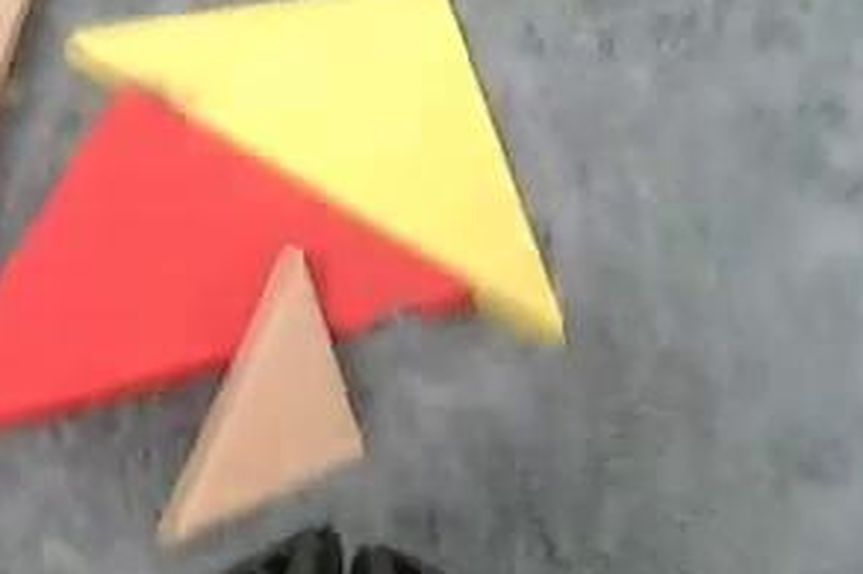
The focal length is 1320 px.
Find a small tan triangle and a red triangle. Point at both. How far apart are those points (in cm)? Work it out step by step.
Small tan triangle: at (269, 410), depth ≈ 20.8 cm
Red triangle: at (113, 310), depth ≈ 20.6 cm
Difference in the image plane ≈ 2.9 cm
Depth difference = 20.8 − 20.6 = 0.2 cm
Distance = √(difference in the image plane² + depth difference²) = √(2.9² + 0.2²) = 2.9 cm
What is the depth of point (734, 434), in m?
0.25
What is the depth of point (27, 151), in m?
0.22
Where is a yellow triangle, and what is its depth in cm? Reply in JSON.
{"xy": [349, 110], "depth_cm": 23.4}
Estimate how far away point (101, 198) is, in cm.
21.1
